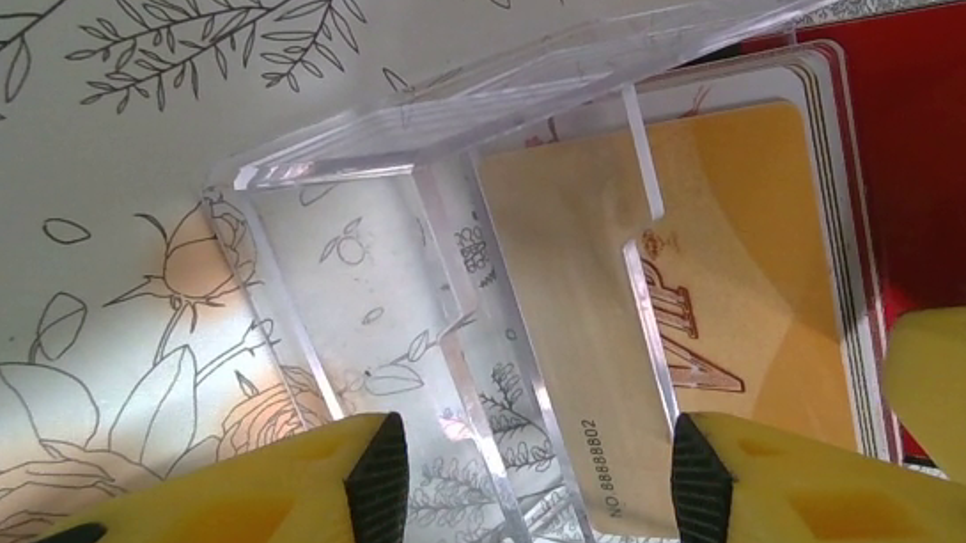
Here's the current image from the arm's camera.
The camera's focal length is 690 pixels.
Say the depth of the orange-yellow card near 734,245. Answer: 111mm.
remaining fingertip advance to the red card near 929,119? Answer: 28mm.
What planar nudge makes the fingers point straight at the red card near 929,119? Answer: Right: 59mm; up: 37mm.
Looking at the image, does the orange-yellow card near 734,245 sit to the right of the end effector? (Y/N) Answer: Y.
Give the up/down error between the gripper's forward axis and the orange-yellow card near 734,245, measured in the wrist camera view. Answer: Up: 15mm.
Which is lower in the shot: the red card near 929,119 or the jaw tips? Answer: The jaw tips.
